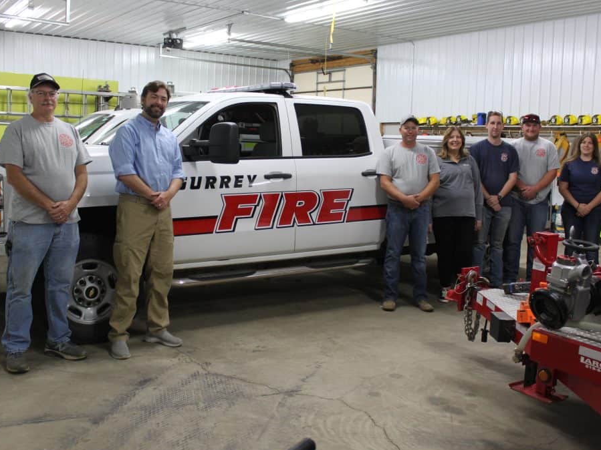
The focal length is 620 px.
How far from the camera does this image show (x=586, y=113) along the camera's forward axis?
12.6m

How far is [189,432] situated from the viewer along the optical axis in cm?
348

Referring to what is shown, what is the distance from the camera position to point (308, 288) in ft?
22.8

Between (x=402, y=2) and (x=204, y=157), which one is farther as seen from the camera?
(x=402, y=2)

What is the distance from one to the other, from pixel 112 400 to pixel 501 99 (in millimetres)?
12661

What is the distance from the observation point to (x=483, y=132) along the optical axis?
14565 millimetres

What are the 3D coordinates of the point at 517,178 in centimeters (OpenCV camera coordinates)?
(236, -50, 669)

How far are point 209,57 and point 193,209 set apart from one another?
16951 millimetres

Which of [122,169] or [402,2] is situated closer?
[122,169]

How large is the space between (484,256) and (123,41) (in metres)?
15.3

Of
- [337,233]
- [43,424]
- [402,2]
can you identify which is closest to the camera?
[43,424]

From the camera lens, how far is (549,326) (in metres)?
3.11

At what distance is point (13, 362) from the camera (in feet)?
14.0

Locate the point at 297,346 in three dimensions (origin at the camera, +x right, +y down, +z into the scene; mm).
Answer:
(-26, 977, 5005)

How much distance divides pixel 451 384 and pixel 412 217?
210 cm

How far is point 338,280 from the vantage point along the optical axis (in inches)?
292

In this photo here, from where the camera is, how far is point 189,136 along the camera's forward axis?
16.7 ft

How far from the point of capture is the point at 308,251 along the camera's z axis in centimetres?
573

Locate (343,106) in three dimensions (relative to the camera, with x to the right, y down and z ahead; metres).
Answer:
(0.42, -1.16, 6.06)

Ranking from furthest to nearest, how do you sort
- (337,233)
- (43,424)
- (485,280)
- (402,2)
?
(402,2)
(337,233)
(485,280)
(43,424)

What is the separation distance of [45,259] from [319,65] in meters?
16.9

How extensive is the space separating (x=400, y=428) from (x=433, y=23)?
41.5 feet
